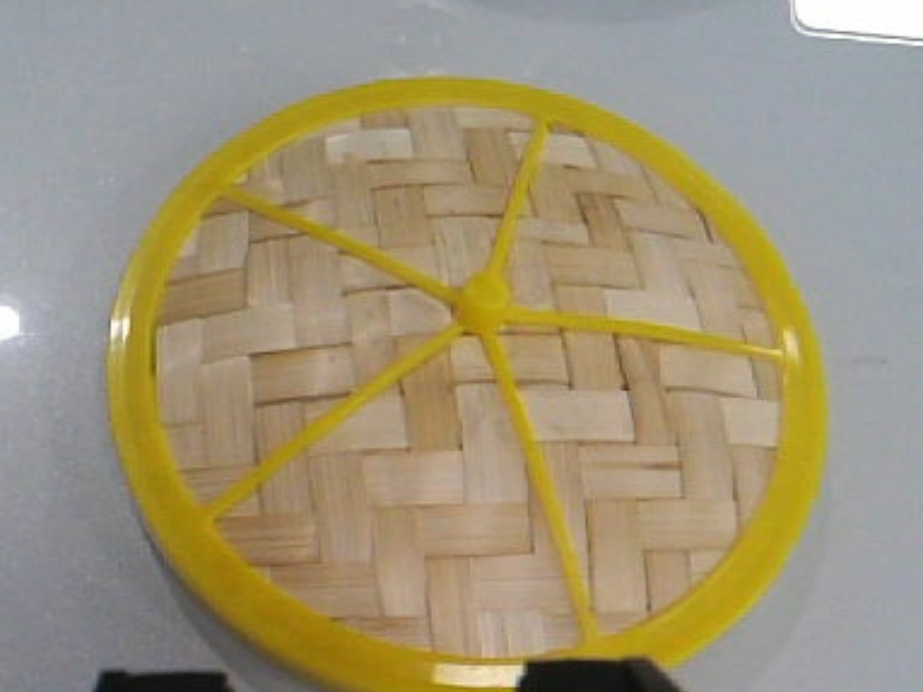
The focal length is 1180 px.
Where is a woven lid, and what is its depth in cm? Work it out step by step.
Pixel: (466, 377)
Opposite edges: (134, 488), (792, 289)
Size in the image = √((792 - 134)² + (488 - 289)²) = 687 px
Real size ≈ 21.9 cm
Depth = focal length × real size / size in the image = 1180 × 21.9 / 687 = 37.6 cm
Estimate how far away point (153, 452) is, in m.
0.346
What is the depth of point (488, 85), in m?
0.418
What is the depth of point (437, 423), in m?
0.340
